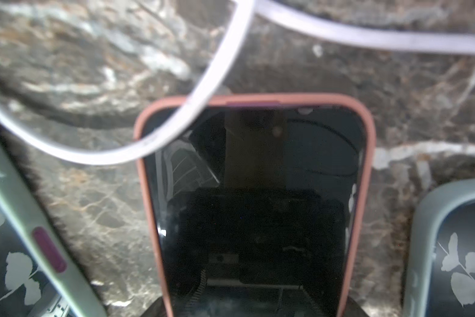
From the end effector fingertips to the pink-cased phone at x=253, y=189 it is 0.054 metres.
